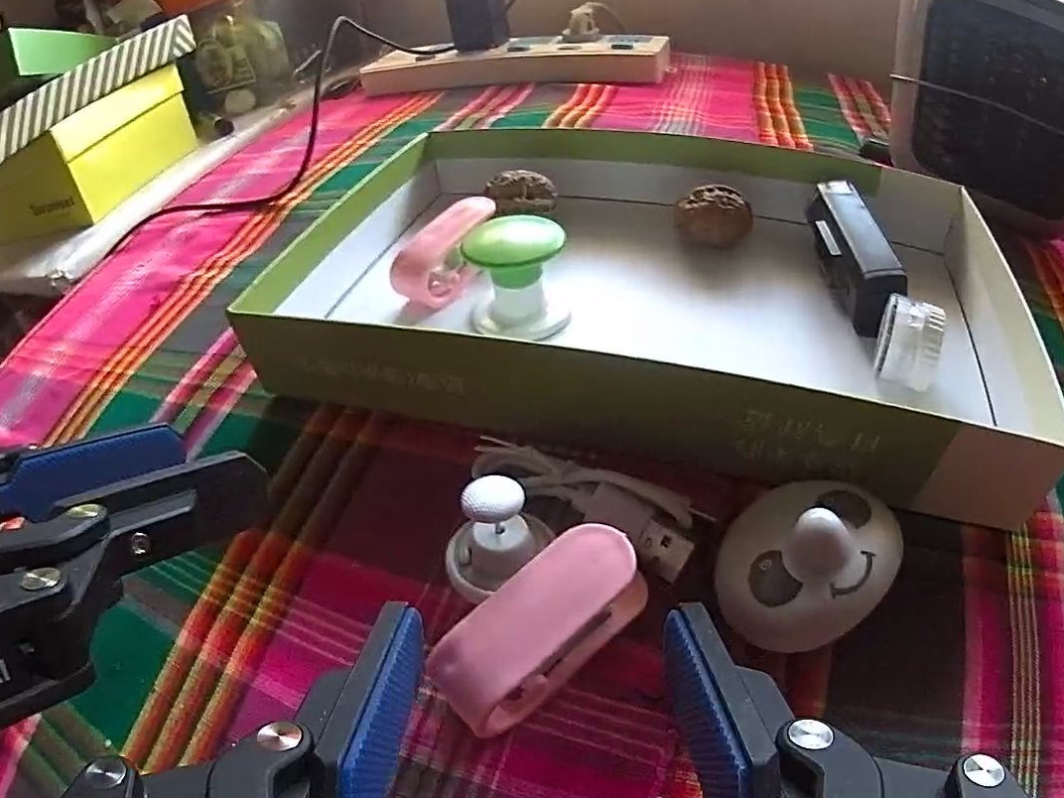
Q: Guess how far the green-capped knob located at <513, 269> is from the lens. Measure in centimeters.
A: Its depth is about 17.5 centimeters.
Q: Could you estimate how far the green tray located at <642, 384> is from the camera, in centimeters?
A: Approximately 13.8 centimeters.
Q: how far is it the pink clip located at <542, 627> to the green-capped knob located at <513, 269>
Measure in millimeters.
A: That's roughly 109 millimeters.
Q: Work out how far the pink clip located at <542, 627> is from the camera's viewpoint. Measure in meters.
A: The pink clip located at <542, 627> sits about 0.111 meters away.
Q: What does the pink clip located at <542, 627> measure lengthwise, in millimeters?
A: Around 47 millimeters long.
